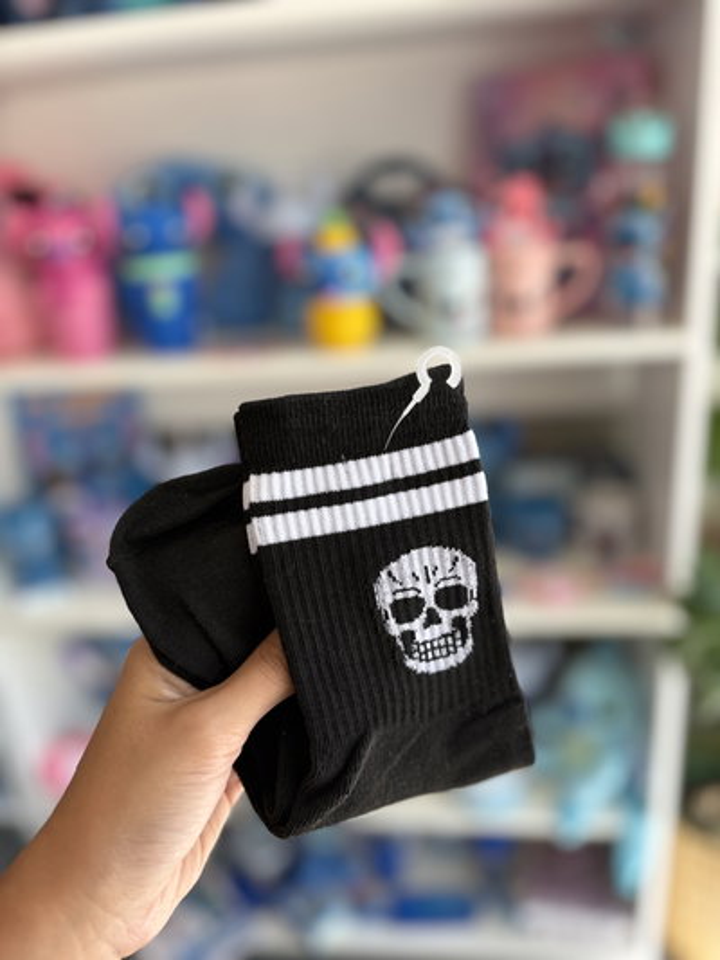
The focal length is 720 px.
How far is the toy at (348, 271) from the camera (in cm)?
86.0
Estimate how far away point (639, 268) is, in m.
0.815
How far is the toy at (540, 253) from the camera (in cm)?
84.0
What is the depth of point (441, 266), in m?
0.801
